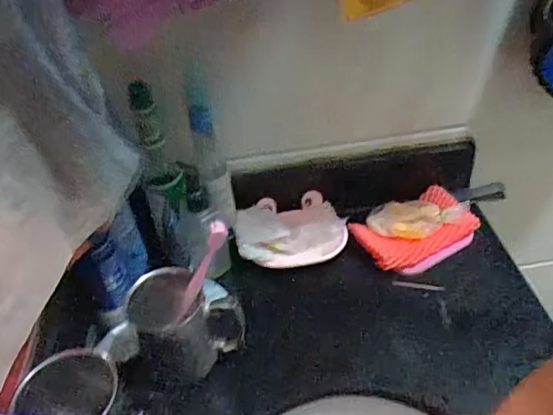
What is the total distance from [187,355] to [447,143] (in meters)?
0.43

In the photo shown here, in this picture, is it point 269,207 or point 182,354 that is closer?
point 182,354

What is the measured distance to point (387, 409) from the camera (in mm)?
527

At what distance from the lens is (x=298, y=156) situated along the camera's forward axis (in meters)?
0.68

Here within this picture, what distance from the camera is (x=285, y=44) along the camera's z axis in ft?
1.83

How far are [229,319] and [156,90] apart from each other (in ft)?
0.82

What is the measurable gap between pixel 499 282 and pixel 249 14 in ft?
1.38

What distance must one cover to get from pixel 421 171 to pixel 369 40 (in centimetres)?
24.4

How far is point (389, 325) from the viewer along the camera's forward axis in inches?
22.65

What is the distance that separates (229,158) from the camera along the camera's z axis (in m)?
0.67

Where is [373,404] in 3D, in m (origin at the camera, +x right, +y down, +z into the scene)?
(0.099, 0.202, 0.528)

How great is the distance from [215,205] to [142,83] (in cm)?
16.2

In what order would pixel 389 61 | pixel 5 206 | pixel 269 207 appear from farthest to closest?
pixel 269 207
pixel 389 61
pixel 5 206

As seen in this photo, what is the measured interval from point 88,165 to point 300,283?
30.0 cm

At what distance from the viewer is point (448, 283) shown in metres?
0.61

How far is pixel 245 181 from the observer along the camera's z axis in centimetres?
69.7

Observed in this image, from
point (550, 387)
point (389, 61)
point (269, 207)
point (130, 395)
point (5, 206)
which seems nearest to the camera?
point (550, 387)

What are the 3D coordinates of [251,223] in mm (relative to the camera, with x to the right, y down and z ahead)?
(-32, 20, 658)

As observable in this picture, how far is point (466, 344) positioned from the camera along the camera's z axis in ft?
1.81

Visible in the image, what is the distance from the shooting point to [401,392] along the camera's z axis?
0.52m

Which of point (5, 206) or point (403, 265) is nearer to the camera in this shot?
point (5, 206)

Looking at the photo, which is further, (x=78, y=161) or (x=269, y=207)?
(x=269, y=207)

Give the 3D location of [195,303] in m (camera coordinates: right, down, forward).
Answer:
(-0.078, 0.093, 0.497)
